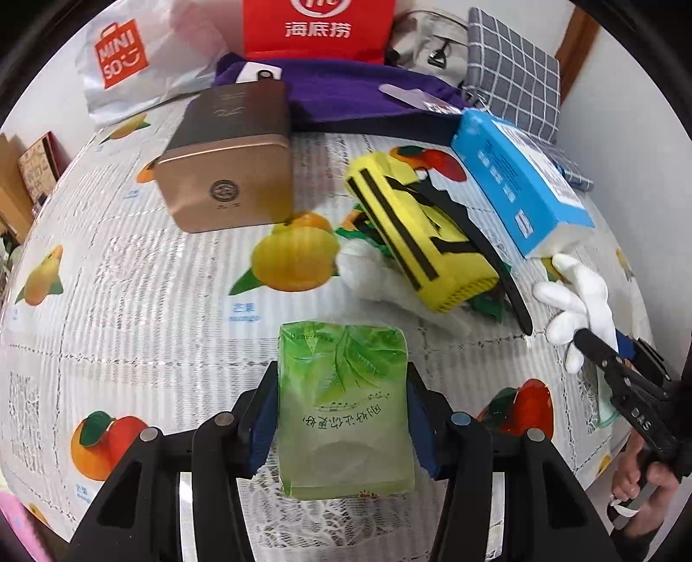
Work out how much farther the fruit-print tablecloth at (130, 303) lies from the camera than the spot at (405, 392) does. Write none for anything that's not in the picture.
~1.1 in
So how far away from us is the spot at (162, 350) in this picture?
~4.8 in
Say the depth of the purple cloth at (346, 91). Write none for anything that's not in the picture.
~11.1 in
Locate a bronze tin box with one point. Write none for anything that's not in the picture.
(229, 173)
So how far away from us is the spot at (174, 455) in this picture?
~2.4 in
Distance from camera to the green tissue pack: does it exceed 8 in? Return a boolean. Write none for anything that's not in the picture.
false
